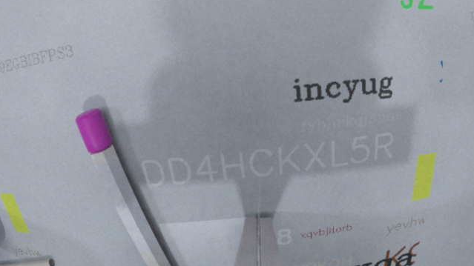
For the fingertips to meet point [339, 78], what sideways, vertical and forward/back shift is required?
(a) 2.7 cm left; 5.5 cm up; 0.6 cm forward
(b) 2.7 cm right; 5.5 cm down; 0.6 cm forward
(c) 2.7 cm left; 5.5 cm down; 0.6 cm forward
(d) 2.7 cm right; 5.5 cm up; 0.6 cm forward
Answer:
d
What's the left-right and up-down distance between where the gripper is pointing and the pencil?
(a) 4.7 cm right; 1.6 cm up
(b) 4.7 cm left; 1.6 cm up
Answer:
b
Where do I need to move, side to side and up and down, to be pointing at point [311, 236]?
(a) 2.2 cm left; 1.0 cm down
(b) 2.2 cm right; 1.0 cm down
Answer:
b
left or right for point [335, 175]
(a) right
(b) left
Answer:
a
